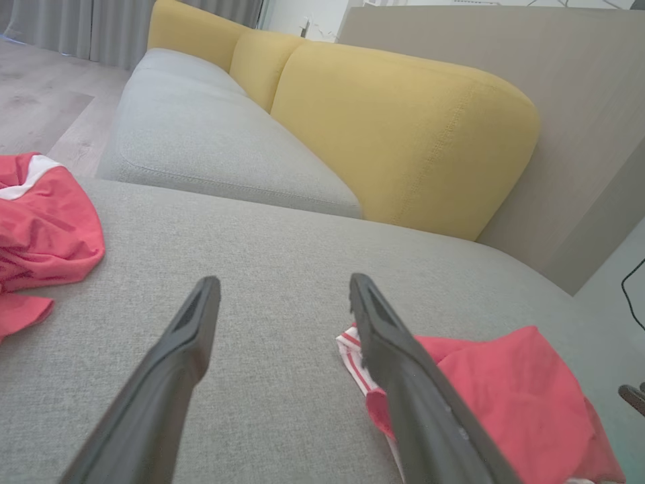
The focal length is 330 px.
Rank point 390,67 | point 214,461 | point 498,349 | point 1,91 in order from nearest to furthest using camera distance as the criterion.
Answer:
point 214,461
point 498,349
point 390,67
point 1,91

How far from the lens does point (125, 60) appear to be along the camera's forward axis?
2914mm

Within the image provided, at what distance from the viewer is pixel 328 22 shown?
188.7 centimetres

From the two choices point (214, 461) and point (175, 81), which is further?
point (175, 81)

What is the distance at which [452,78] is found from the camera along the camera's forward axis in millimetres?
725

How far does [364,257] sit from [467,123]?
0.455m

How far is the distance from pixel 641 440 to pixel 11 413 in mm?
532

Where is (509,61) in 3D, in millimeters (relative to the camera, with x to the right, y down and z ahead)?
(494, -479, 936)

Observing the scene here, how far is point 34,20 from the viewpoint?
8.167ft

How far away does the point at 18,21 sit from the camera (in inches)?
96.23

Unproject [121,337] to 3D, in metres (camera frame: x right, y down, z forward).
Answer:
(-0.127, 0.061, 0.193)

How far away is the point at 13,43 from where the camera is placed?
2387 millimetres

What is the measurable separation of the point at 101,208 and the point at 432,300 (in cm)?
36.6

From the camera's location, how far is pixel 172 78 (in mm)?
1180

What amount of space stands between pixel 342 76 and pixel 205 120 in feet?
1.587

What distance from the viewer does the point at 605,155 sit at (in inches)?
28.54

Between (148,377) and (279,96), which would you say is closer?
(148,377)

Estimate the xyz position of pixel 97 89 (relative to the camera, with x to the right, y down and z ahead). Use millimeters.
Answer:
(-1504, -1028, 2051)

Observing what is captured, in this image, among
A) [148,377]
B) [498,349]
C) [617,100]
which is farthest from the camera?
[617,100]

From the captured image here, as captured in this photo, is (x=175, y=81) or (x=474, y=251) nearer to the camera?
(x=474, y=251)

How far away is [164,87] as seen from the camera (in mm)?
981

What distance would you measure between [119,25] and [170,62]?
6.011 ft

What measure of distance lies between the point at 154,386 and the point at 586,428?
31.4 cm
